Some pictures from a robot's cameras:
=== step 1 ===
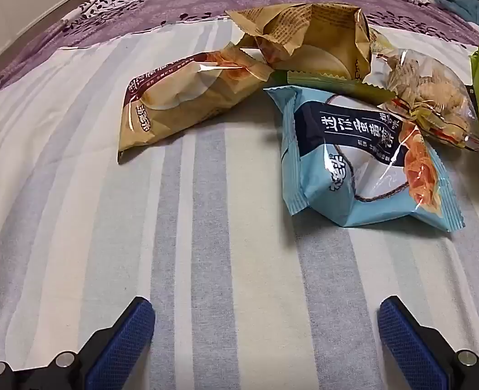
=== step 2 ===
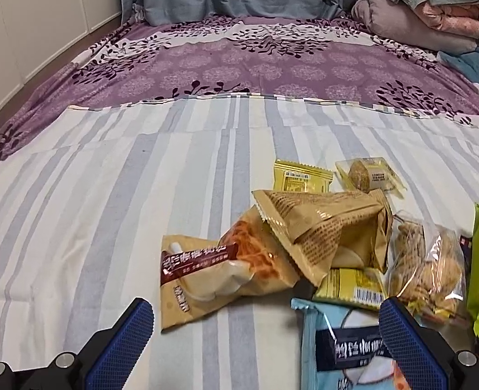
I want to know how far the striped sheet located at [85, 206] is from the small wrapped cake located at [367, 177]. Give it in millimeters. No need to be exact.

305 millimetres

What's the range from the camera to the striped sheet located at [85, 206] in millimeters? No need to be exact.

284 millimetres

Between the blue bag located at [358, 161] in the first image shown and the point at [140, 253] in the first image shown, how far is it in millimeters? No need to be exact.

109 millimetres

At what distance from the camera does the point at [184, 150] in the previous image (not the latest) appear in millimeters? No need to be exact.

166 millimetres

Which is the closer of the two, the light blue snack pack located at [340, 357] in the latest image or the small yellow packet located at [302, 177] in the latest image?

the light blue snack pack

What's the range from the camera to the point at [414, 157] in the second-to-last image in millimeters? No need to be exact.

125 millimetres

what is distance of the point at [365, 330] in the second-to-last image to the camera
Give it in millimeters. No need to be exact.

96 millimetres

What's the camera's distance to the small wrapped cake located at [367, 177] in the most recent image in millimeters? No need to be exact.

260 millimetres

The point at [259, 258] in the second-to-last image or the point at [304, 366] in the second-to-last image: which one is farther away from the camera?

the point at [259, 258] in the second-to-last image

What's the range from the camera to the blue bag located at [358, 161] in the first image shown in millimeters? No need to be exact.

113 millimetres

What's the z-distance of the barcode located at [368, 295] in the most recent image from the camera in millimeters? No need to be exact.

157 millimetres

